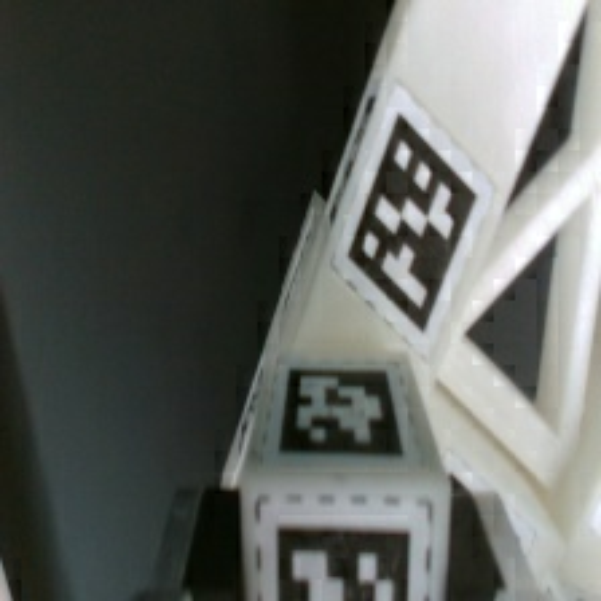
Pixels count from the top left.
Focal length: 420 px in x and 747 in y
(1) Relative to the spot at (425, 575), how far back does the chair seen at (411, 215) sit in inches?
Solution: About 1.1 inches.
(2) What's the camera depth reading for the spot at (261, 435) in inches?
Solution: About 2.8 inches.
(3) Distance from the chair seen at (411, 215) to the spot at (95, 446) in inches?
Solution: About 7.3 inches.
(4) The spot at (462, 237) is how far from the camera in inches?
Solution: About 3.7 inches.
(5) Check whether the distance from the camera to the spot at (95, 446) is below 20 inches. Return a boolean.
Solution: True
(6) How far away does the spot at (272, 315) sit from the point where this was shot in inches?
Solution: About 8.0 inches.
(7) Range to the spot at (495, 57) in inches?
Solution: About 3.5 inches.
